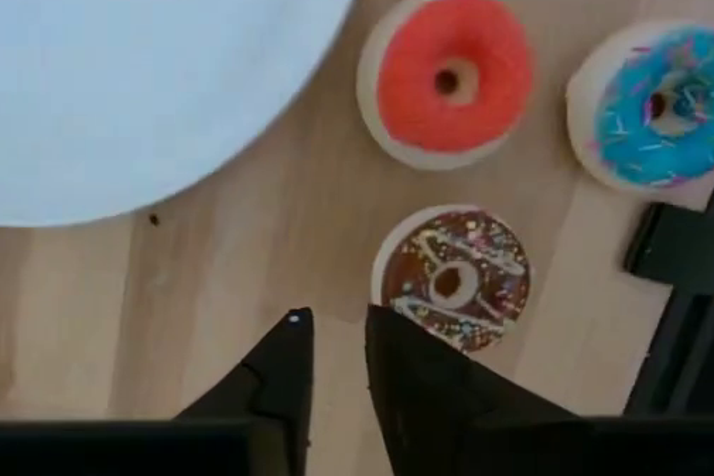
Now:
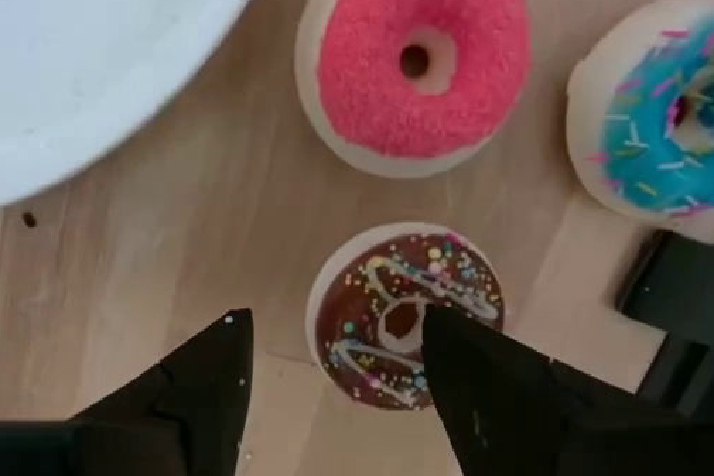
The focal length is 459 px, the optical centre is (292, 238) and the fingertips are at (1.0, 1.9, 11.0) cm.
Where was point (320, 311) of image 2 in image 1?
[384, 274]
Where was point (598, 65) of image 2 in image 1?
[588, 76]
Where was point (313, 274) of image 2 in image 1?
[374, 249]
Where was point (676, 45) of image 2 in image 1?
[644, 57]
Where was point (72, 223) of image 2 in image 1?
[186, 219]
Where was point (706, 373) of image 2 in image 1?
[713, 322]
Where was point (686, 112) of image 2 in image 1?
[663, 107]
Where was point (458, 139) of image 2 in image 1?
[484, 136]
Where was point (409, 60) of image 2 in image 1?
[441, 80]
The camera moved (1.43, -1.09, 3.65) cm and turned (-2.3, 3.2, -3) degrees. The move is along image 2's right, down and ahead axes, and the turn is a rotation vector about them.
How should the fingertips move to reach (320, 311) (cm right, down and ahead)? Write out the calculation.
Same point in image 1: (384, 274)
Lens distortion: small
Corrected for the turn = (384, 274) rotated by (2.3, -3.2, 3) degrees = (356, 259)
Parallax in y = 259 - 311 = -52 px
Pixels from centre = 259 - 238 = 21 px
Depth = (focal length * move down - pixels from centre * move ahead) / parallax = (459 * (-1.09) - 21 * 3.65) / (-52) = (-500.31 - 76.65) / (-52) = -576.96 / (-52) = 11.1 cm
Right of the camera = (x - centre x) * depth / focal length = (320 - 292) * 11.1 / 459 = 0.7 cm
Down from the camera = (y - centre y) * depth / focal length = (311 - 238) * 11.1 / 459 = 1.8 cm
Offset = (right, down, depth) - fingertips = (0.7, 1.8, 11.1) - (1.0, 1.9, 11.0) = (-0.3, -0.1, 0.1) cm
Between the fingers? yes
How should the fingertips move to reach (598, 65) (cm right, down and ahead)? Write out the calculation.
Same point in image 1: (588, 76)
Lens distortion: small
Corrected for the turn = (588, 76) rotated by (2.3, -3.2, 3) degrees = (565, 76)
Parallax in x = 565 - 598 = -33 px
Pixels from centre = 565 - 292 = 273 px
Depth = (focal length * move right - pixels from centre * move ahead) / parallax = (459 * 1.43 - 273 * 3.65) / (-33) = (656.37 - 996.45) / (-33) = -340.08 / (-33) = 10.3 cm
Right of the camera = (x - centre x) * depth / focal length = (598 - 292) * 10.3 / 459 = 6.9 cm
Down from the camera = (y - centre y) * depth / focal length = (65 - 238) * 10.3 / 459 = -3.9 cm
Offset = (right, down, depth) - fingertips = (6.9, -3.9, 10.3) - (1.0, 1.9, 11.0) = (5.9, -5.8, -0.7) cm
Between the fingers? no
